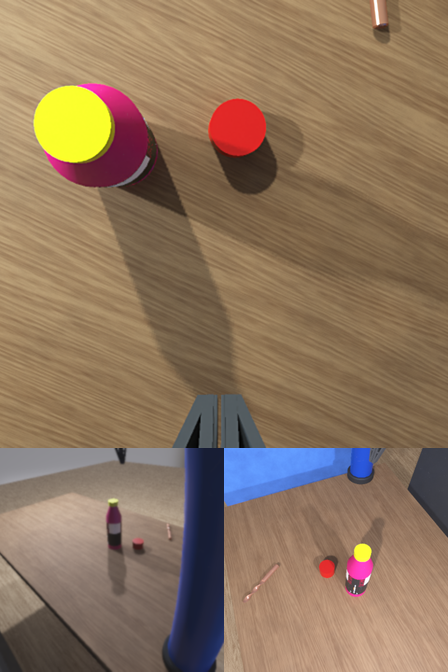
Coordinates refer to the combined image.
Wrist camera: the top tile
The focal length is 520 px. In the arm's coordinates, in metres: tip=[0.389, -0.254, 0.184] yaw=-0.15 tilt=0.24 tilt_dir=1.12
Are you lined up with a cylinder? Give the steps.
Cylinder: at (236, 128)
Where the gripper would land: (193, 247)
Gap right in the picture ≈ 0.029 m
Gap up in the picture ≈ 0.083 m
Picture right, in the arm's axes = (cos(yaw), sin(yaw)) = (cos(-0.15), sin(-0.15)) = (0.989, -0.149)
Picture up, in the arm's axes = (-sin(yaw), cos(yaw)) = (0.149, 0.989)
Move = gap right × picture right + gap up × picture up = 0.029 × (0.989, -0.149) + 0.083 × (0.149, 0.989) = (0.041, 0.078) m
New position = tip + move = (0.389, -0.254) + (0.041, 0.078) = (0.430, -0.176) m
Length of the move = √(0.041² + 0.078²) = 0.088 m
Lined up (within 0.02 m)? 0.088 ≥ 0.02, so no
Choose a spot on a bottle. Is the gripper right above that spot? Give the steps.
Bottle: at (92, 133)
Where the gripper would land: (193, 247)
Gap right in the picture ≈ -0.043 m
Gap up in the picture ≈ 0.066 m
Picture right, in the arm's axes = (cos(yaw), sin(yaw)) = (cos(-0.15), sin(-0.15)) = (0.989, -0.149)
Picture up, in the arm's axes = (-sin(yaw), cos(yaw)) = (0.149, 0.989)
Move = gap right × picture right + gap up × picture up = -0.043 × (0.989, -0.149) + 0.066 × (0.149, 0.989) = (-0.033, 0.072) m
New position = tip + move = (0.389, -0.254) + (-0.033, 0.072) = (0.356, -0.182) m
Length of the move = √((-0.033)² + 0.072²) = 0.079 m
Lined up (within 0.02 m)? 0.079 ≥ 0.02, so no
